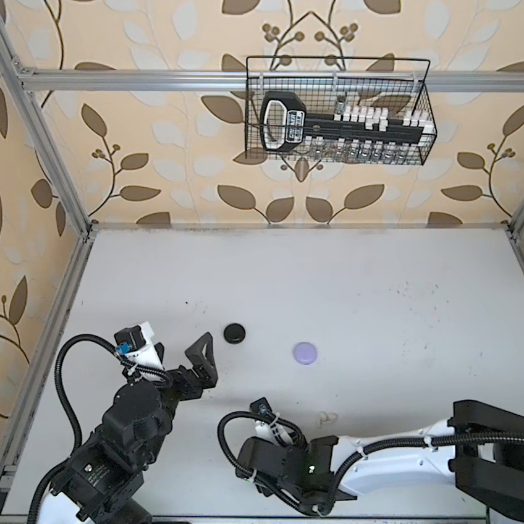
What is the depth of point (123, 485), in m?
0.55
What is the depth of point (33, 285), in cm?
102.0
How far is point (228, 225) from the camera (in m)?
1.24
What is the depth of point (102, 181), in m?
1.16
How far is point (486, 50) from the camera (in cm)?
90.2
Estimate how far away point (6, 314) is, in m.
0.93
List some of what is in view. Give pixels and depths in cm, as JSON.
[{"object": "black round earbud case", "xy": [234, 333], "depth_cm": 101.0}, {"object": "black tool in basket", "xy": [285, 125], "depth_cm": 85.2}]
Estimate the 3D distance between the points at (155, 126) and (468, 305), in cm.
83.5
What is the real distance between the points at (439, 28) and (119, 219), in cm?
89.3
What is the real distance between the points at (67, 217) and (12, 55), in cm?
41.6
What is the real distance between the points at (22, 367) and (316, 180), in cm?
81.1
